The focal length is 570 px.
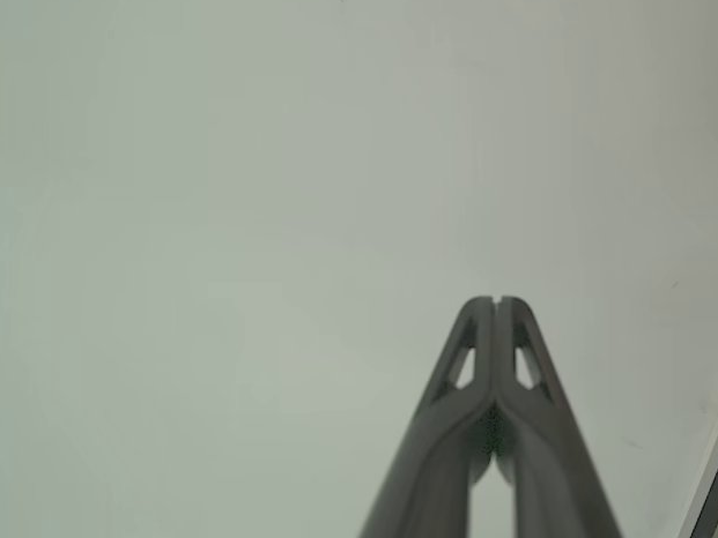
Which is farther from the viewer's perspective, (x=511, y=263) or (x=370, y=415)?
(x=370, y=415)

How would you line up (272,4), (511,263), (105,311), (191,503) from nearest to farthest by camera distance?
(272,4) < (511,263) < (105,311) < (191,503)

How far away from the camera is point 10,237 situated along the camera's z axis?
0.758 m

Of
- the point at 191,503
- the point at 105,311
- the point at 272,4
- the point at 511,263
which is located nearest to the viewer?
the point at 272,4

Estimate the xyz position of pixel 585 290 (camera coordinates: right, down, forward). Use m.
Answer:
(0.285, 0.027, 0.684)

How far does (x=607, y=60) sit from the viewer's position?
0.556 meters

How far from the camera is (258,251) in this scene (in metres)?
0.726

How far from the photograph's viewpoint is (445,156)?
634 millimetres

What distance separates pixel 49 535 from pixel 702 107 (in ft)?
3.768

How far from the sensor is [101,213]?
28.71 inches

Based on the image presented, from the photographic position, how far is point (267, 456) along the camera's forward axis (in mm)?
890

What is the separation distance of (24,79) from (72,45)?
0.065 metres

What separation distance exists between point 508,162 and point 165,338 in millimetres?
494

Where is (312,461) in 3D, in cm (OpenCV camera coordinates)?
(-6.8, 28.9, 88.6)

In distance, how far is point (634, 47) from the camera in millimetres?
545

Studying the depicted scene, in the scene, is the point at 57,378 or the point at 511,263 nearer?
the point at 511,263

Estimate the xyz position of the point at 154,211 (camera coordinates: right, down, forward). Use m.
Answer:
(-0.227, -0.065, 0.721)

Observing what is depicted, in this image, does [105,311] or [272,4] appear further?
[105,311]

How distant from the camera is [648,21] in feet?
1.743

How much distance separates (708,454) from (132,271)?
85.2cm

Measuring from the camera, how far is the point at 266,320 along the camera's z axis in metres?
0.773

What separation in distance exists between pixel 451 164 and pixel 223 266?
0.305 metres

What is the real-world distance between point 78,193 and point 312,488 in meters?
0.525
